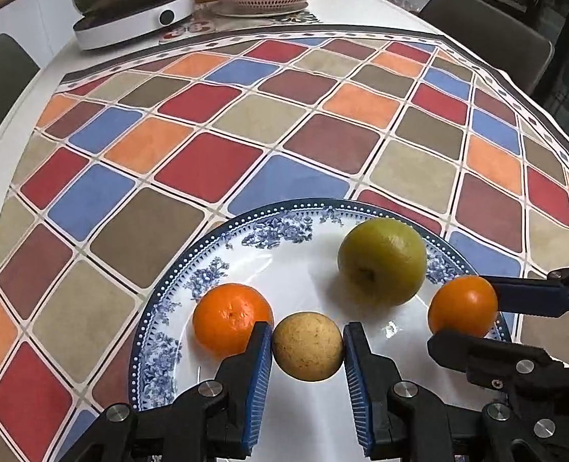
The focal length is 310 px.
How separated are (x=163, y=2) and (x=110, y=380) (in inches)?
21.68

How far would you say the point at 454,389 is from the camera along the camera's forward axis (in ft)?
0.46

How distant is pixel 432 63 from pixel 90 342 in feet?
1.77

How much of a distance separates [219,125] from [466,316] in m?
0.25

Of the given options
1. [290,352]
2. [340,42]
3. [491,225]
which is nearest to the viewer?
[290,352]

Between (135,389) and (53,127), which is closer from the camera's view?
(135,389)

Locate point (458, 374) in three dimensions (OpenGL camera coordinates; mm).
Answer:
(99, -82, -145)

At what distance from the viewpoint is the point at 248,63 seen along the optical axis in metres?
0.36

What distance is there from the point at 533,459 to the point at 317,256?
15.9cm

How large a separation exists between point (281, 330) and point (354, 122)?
0.23 m

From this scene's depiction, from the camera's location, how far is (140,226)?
210 millimetres

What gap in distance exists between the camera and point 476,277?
0.12 meters

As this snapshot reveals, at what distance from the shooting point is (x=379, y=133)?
0.896ft

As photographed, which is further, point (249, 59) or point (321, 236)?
point (249, 59)

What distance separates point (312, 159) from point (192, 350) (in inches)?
6.70

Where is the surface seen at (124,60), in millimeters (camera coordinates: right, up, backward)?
(-257, 274, -395)

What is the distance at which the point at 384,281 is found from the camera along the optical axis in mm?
148

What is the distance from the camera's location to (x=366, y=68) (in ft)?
1.18

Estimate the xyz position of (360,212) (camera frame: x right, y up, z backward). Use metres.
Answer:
(0.049, 0.012, -0.200)

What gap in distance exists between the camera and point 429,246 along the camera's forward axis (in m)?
0.19

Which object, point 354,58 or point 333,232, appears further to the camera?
point 354,58

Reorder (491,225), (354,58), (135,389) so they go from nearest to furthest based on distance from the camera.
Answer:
1. (135,389)
2. (491,225)
3. (354,58)

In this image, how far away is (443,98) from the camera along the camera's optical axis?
0.33 metres
